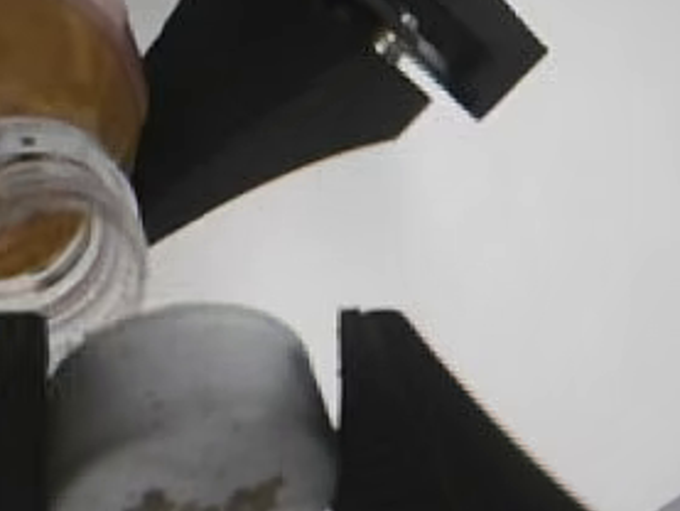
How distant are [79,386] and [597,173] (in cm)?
36.6

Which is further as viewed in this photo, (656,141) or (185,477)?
(656,141)

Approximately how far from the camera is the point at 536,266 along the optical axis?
0.459 m

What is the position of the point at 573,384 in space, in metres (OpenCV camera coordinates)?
(0.091, 0.050, 0.494)

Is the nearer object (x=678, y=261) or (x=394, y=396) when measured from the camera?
(x=394, y=396)

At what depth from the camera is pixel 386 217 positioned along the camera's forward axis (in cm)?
41.8

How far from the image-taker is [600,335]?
489 mm

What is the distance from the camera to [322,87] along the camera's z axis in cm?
18.5

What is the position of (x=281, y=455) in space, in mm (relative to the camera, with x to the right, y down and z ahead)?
(-5, 18, 109)

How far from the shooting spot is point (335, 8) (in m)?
0.188

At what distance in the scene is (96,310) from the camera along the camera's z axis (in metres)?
0.133

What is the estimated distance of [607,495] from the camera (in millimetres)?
531

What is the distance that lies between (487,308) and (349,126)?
0.895 feet

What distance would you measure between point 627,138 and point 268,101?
0.289m

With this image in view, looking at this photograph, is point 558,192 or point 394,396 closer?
point 394,396

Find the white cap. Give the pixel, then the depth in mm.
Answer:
[192, 450], 106 mm

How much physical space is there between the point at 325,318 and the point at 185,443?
31.8 centimetres

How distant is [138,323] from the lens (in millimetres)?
111
